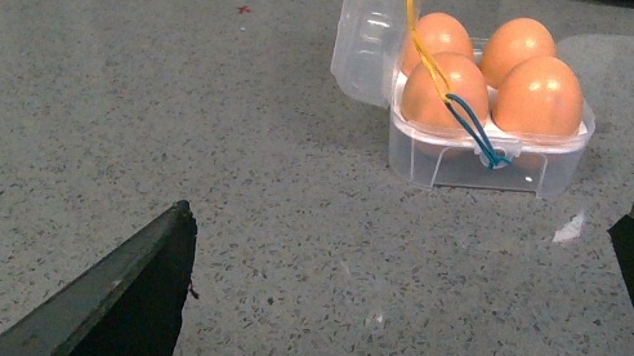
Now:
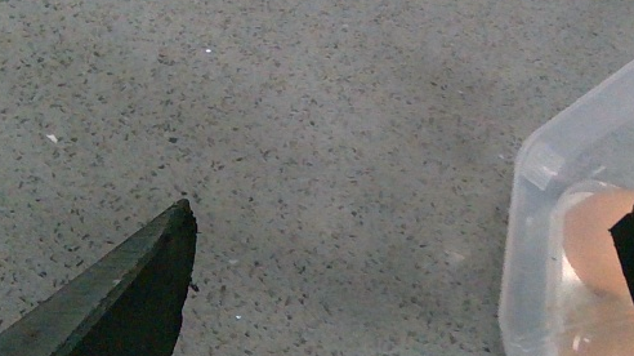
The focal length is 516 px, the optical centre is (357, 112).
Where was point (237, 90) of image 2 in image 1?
[165, 68]
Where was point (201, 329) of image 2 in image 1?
[152, 170]
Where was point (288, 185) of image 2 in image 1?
[207, 101]
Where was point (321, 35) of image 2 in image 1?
[225, 35]
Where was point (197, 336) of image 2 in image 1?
[149, 173]
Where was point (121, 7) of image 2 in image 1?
[76, 46]
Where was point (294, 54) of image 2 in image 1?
[205, 46]
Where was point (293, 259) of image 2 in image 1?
[215, 132]
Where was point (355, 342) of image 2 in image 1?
[265, 160]
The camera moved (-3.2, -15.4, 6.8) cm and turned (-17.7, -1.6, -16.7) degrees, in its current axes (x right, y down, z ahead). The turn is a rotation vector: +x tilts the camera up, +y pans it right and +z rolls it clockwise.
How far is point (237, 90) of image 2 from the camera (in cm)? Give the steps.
In image 1: (165, 68)
Lens distortion: small
With the camera's turn undone = (165, 68) rotated by (17.7, 1.6, 16.7) degrees = (211, -157)
Shift in y = -157 - 90 = -247 px
Pixels from centre = -157 - 112 = -269 px
Depth = (focal length * move down - pixels from centre * move ahead) / shift = (516 * (-15.4) - (-269) * 6.8) / (-247) = (-7946.4 - (-1829.2)) / (-247) = -6117.2 / (-247) = 24.8 cm
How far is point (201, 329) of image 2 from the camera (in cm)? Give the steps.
In image 1: (152, 170)
Lens distortion: small
With the camera's turn undone = (152, 170) rotated by (17.7, 1.6, 16.7) degrees = (178, -50)
Shift in y = -50 - 329 = -379 px
Pixels from centre = -50 - 112 = -162 px
Depth = (focal length * move down - pixels from centre * move ahead) / shift = (516 * (-15.4) - (-162) * 6.8) / (-379) = (-7946.4 - (-1101.6)) / (-379) = -6844.8 / (-379) = 18.1 cm
